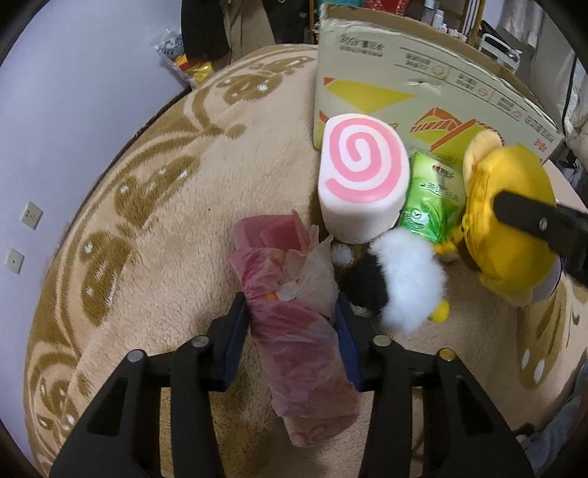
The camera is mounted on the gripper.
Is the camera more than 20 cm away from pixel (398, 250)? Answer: No.
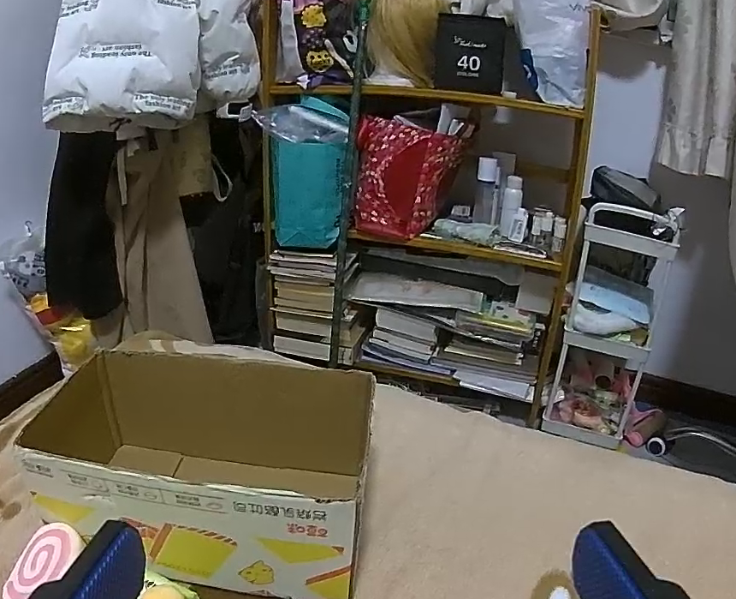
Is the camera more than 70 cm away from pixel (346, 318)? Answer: Yes.
